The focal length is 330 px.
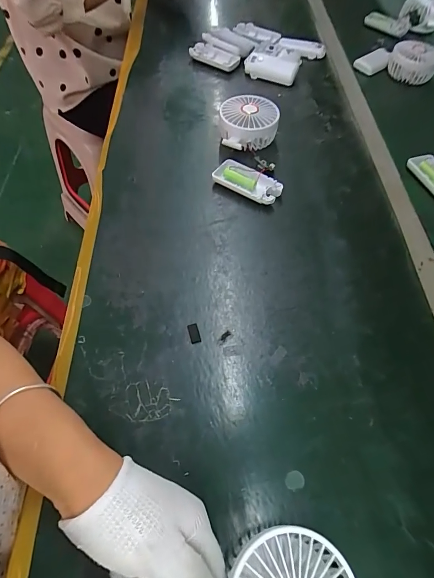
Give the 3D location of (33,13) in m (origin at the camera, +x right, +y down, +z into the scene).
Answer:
(-0.317, -0.476, 0.621)

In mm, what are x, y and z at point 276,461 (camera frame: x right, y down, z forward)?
(53, 153, 283)

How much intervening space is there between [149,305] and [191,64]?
1.780 feet

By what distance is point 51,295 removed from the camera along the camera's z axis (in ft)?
2.613

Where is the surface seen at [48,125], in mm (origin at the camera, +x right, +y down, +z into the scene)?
(-477, -459, 993)

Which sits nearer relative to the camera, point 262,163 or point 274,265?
point 274,265

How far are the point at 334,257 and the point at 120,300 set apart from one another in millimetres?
261

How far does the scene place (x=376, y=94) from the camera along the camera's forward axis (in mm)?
692

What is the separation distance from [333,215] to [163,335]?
0.918ft

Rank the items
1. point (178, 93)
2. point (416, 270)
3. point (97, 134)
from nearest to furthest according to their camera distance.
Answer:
1. point (416, 270)
2. point (178, 93)
3. point (97, 134)

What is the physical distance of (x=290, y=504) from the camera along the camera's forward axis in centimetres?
26.6

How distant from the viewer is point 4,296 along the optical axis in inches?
23.93

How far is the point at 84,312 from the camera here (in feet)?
1.206

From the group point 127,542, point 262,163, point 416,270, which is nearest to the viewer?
point 127,542

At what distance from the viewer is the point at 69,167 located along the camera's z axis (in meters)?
1.307

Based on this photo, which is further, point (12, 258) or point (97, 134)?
point (97, 134)

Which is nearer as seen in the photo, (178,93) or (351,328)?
(351,328)

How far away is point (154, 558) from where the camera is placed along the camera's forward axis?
0.615 feet

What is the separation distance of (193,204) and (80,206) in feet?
2.997

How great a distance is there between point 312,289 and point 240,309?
0.090 m

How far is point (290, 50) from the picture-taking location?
685 millimetres

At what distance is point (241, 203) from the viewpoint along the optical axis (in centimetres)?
46.2

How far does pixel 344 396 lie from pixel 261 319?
11.4 centimetres
